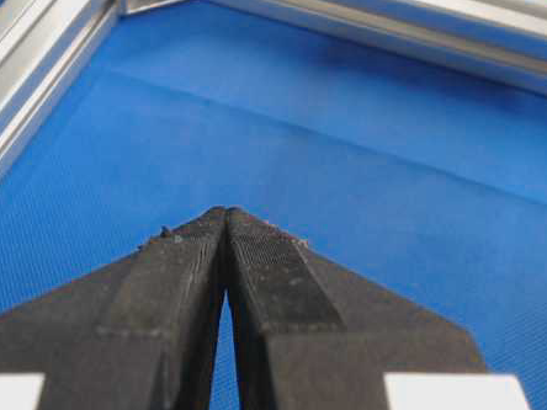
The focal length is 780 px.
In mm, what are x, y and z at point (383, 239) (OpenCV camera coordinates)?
(38, 12, 276)

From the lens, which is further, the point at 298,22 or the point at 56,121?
the point at 298,22

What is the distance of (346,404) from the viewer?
69 mm

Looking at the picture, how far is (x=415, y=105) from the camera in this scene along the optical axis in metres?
0.320

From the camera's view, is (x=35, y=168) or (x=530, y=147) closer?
(x=35, y=168)

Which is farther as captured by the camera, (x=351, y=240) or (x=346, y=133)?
(x=346, y=133)

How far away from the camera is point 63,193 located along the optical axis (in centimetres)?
27.5

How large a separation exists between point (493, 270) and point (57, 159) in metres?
0.160

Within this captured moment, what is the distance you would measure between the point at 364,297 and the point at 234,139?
0.212 meters

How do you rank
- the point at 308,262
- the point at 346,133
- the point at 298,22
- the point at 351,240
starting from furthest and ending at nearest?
the point at 298,22 > the point at 346,133 > the point at 351,240 > the point at 308,262

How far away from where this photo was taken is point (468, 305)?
10.33 inches

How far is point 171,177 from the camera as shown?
28.4cm

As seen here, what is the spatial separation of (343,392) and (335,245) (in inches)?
7.99

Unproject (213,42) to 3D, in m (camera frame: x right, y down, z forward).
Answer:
(-0.025, -0.069, 0.333)

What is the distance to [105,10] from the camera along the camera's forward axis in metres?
0.332

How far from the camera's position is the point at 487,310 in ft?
0.860

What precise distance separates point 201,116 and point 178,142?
1.7 cm

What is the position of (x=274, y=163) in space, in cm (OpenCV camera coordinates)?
(0.0, -1.6, 29.3)

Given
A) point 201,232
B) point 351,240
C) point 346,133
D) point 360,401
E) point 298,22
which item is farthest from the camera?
point 298,22

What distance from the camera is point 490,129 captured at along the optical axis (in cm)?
31.5

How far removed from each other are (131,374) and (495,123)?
27.0 centimetres

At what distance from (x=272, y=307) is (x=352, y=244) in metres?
0.187

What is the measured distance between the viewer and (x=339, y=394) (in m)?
0.070
